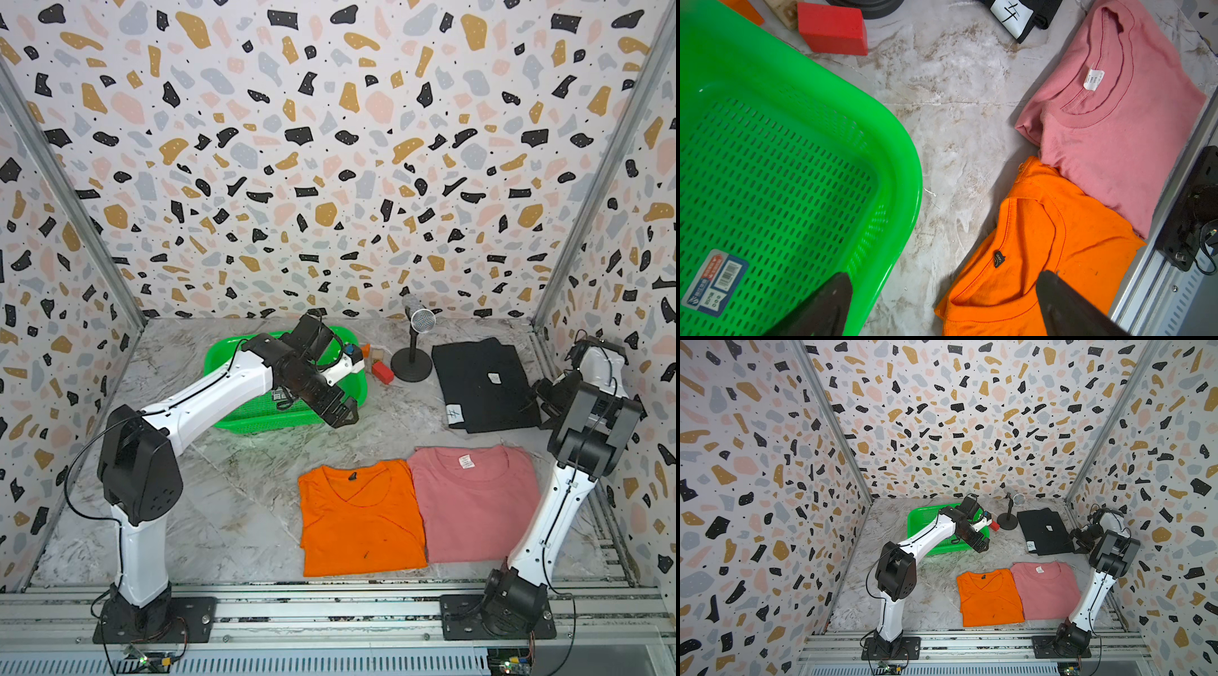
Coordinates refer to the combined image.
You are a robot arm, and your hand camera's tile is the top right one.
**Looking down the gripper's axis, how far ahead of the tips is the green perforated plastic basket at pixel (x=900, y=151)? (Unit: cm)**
6.2 cm

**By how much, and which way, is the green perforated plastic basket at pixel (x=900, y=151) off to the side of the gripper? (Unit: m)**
left by 0.032 m

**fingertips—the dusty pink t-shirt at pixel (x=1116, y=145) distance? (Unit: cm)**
30.3 cm

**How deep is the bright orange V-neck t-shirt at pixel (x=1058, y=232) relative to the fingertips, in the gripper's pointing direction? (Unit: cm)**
11.9 cm

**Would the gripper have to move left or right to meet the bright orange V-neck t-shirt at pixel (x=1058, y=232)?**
right

